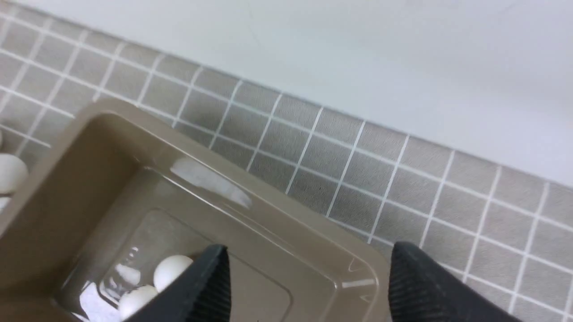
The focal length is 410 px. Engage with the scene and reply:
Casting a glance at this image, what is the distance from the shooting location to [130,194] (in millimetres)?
422

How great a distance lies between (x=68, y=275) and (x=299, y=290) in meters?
0.228

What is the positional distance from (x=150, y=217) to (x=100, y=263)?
6.5 cm

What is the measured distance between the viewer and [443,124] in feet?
1.257

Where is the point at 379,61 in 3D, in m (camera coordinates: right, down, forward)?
(0.066, -0.083, 0.317)

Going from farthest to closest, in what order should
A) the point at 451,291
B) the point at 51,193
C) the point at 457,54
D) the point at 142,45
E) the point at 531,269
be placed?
the point at 142,45
the point at 531,269
the point at 51,193
the point at 457,54
the point at 451,291

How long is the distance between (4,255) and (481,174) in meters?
0.439

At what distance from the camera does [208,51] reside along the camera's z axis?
0.419 metres

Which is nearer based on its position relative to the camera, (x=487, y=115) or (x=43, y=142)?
(x=487, y=115)

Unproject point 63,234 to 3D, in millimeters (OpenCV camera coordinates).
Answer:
(-213, 61, 376)

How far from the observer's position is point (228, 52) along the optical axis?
405mm

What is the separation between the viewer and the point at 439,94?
0.332m

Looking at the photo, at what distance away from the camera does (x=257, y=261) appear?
1.323 feet

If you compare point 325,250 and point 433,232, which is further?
point 433,232

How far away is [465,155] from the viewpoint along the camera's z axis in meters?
0.427

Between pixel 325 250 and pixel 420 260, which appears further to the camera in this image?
pixel 325 250

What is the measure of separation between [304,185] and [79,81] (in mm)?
280

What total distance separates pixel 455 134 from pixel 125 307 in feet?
1.149

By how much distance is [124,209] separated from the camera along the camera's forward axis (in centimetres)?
41.8

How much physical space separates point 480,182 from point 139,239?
0.351 m

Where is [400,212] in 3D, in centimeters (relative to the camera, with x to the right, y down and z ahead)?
(10.7, 4.5, 41.3)

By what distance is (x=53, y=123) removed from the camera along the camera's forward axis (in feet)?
1.466

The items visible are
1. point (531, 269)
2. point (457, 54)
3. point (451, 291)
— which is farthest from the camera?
point (531, 269)
